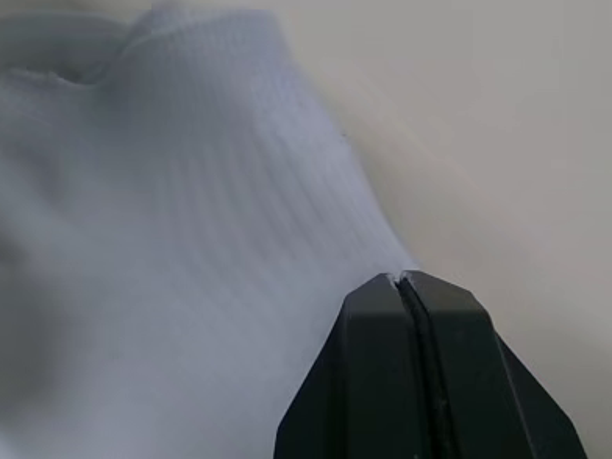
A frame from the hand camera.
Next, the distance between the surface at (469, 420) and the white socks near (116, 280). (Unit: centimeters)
6.8cm

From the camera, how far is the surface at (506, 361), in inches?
2.7in

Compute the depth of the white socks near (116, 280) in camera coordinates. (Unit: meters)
0.107m

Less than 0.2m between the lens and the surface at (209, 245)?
yes

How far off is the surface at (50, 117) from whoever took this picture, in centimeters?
12.9cm

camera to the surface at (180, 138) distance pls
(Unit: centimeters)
11.8cm

